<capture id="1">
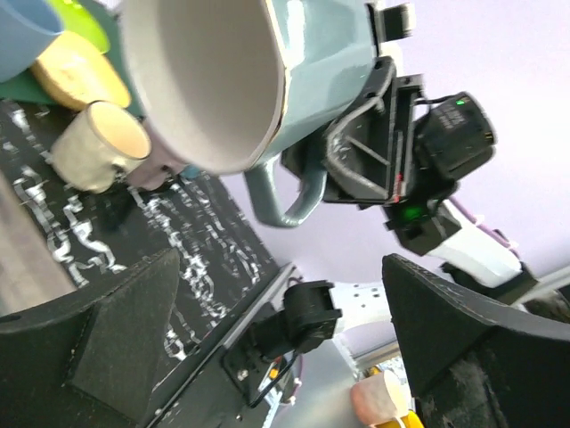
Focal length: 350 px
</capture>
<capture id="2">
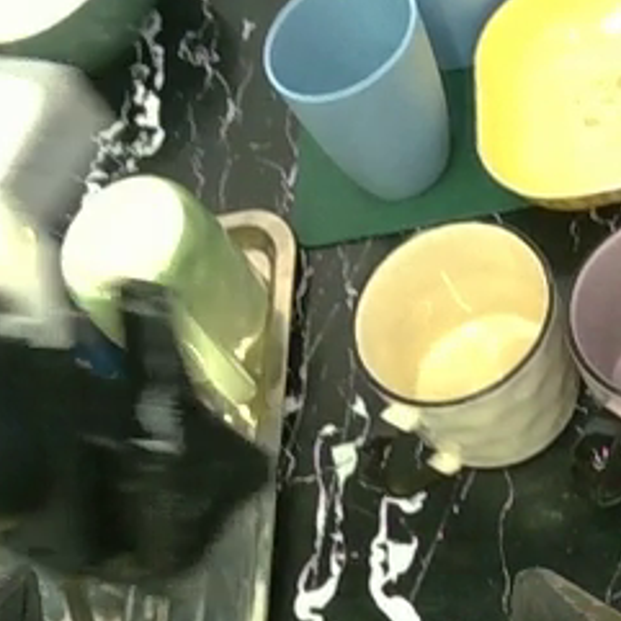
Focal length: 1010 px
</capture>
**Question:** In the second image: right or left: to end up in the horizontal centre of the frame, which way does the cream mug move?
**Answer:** left

